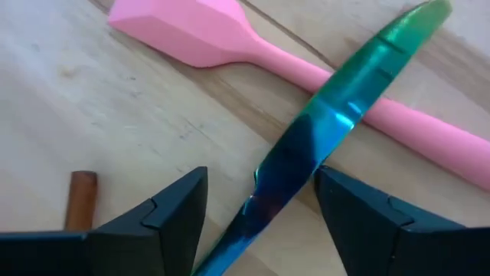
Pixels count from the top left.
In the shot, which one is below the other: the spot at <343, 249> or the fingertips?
The spot at <343, 249>.
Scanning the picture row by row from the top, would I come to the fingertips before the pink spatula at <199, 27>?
No.
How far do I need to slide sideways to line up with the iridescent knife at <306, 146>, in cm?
Right 1 cm.
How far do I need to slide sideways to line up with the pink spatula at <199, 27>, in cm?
Left 3 cm.
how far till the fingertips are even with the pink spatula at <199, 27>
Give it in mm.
About 6 mm.
